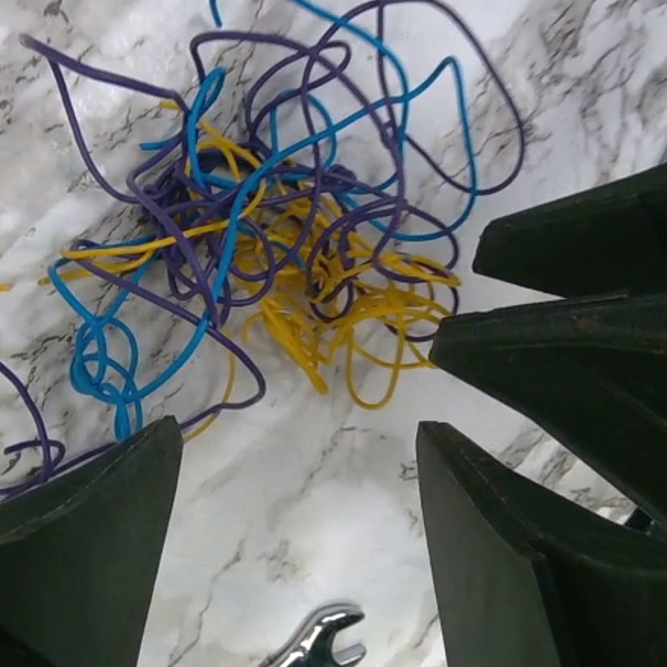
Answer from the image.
Query: What is the fingertip distance to the small silver wrench at (309,658) in cm?
Result: Around 11.6 centimeters
